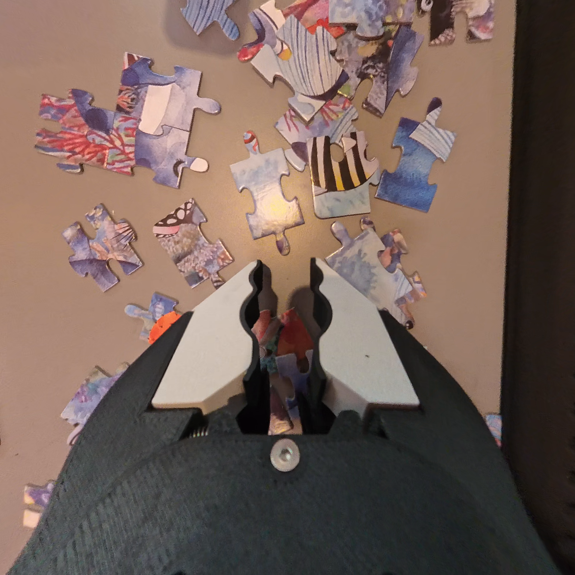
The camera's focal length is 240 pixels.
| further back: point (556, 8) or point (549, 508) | Point (549, 508) |
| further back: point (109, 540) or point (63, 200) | Point (63, 200) |
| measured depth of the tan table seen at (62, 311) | 16.4 cm |
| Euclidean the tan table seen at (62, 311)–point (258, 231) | 14.4 cm |
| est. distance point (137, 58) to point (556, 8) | 22.5 cm |
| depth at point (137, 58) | 14.4 cm |
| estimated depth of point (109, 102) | 14.8 cm |
